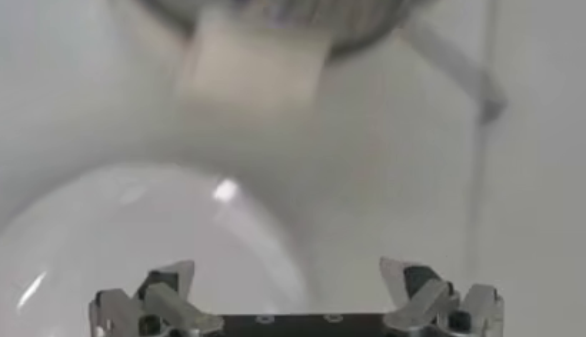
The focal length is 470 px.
The spot at pixel x=215, y=196 appears at a camera distance of 45.7 centimeters.
The plate near x=127, y=234 sits 43.4 centimeters from the camera.
The plate near x=127, y=234 and the spot at pixel x=25, y=39 sit about 20.8 centimeters from each other.
The spot at pixel x=462, y=76 appears at a camera distance of 57.0 centimeters.
The z-distance from the camera to the spot at pixel x=25, y=39 is 42.6 centimeters.
